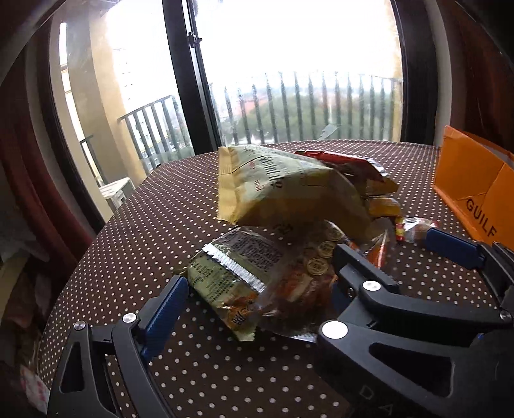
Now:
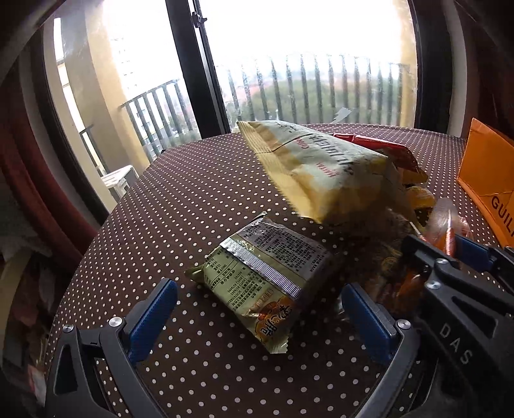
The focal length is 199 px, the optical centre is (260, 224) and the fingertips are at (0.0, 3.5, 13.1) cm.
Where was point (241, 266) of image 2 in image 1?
[218, 266]
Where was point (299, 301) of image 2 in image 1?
[265, 296]
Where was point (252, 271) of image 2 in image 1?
[227, 271]
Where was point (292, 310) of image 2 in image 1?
[259, 304]
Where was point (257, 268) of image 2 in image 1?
[231, 268]
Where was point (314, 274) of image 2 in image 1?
[279, 274]
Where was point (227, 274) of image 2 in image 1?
[207, 273]
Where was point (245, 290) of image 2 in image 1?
[221, 287]
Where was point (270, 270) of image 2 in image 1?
[242, 270]
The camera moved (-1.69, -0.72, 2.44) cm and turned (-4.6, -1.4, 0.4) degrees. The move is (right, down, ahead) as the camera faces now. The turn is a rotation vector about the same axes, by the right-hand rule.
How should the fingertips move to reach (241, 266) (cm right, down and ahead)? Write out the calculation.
Same point in image 1: (218, 266)
Lens distortion: small
Corrected for the turn = (218, 266) rotated by (4.6, 1.4, -0.4) degrees = (224, 250)
Disparity in x = 224 - 241 = -17 px
Pixels from centre = 224 - 260 = -36 px
Depth = (focal length * move right - pixels from centre * move ahead) / disparity = (199 * (-1.69) - (-36) * 2.44) / (-17) = (-336.31 - (-87.84)) / (-17) = -248.47 / (-17) = 14.6 cm
Right of the camera = (x - centre x) * depth / focal length = (241 - 260) * 14.6 / 199 = -1.4 cm
Down from the camera = (y - centre y) * depth / focal length = (266 - 224) * 14.6 / 199 = 3.1 cm
Offset = (right, down, depth) - fingertips = (-1.4, 3.1, 14.6) - (0.0, 3.5, 13.1) = (-1.4, -0.4, 1.5) cm
Is that point where the fingertips would close? no
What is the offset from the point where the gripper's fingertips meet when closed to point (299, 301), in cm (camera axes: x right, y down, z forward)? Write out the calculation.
Same point in image 1: (265, 296)
Lens distortion: small
Corrected for the turn = (265, 296) rotated by (4.6, 1.4, -0.4) degrees = (270, 278)
Disparity in x = 270 - 299 = -29 px
Pixels from centre = 270 - 260 = 10 px
Depth = (focal length * move right - pixels from centre * move ahead) / disparity = (199 * (-1.69) - 10 * 2.44) / (-29) = (-336.31 - 24.4) / (-29) = -360.71 / (-29) = 12.4 cm
Right of the camera ≈ 2.7 cm
Down from the camera ≈ 5.2 cm
Offset = (right, down, depth) - fingertips = (2.7, 5.2, 12.4) - (0.0, 3.5, 13.1) = (2.7, 1.7, -0.7) cm
Is that point where the fingertips would close? maybe
